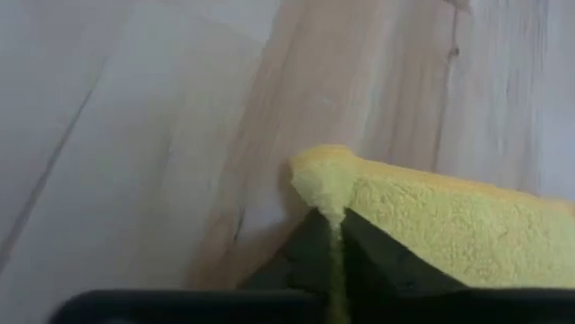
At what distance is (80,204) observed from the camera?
90 mm

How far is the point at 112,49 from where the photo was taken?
0.10 meters

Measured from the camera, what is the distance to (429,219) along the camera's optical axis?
0.11m

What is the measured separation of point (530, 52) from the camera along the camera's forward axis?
0.516 feet

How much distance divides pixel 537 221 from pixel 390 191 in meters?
0.06

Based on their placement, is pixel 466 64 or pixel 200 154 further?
pixel 466 64

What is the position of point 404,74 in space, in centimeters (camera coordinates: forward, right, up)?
(13.1, 4.6, 3.4)

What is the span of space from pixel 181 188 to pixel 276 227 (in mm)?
30

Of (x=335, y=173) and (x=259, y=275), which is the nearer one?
(x=259, y=275)

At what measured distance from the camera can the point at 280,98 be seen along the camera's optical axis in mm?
113

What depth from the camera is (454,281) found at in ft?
0.20

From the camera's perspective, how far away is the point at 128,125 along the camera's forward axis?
9.7 cm

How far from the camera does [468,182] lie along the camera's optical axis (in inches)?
4.86

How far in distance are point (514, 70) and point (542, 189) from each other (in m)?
0.06

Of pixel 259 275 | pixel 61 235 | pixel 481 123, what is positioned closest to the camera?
pixel 259 275

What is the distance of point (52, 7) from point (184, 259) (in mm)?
81

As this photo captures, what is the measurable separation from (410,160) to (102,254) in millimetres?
103

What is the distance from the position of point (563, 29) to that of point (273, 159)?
17.2cm

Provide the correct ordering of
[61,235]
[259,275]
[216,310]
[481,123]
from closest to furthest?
1. [216,310]
2. [259,275]
3. [61,235]
4. [481,123]

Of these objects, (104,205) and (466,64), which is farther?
(466,64)

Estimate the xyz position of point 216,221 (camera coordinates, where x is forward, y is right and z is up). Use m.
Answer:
(0.099, -0.021, -0.017)

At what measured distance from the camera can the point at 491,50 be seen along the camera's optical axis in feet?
0.49

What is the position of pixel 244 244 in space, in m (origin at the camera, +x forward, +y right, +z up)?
(0.100, -0.013, -0.024)
